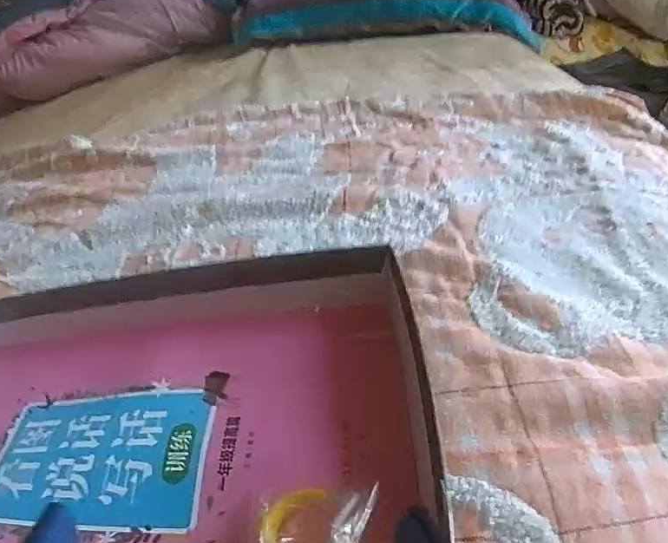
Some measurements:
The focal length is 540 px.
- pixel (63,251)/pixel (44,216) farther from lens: pixel (44,216)
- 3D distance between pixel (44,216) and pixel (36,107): 808mm
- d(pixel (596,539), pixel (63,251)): 428mm
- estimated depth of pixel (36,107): 1086mm
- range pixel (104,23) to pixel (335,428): 1196mm
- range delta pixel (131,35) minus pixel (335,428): 860mm
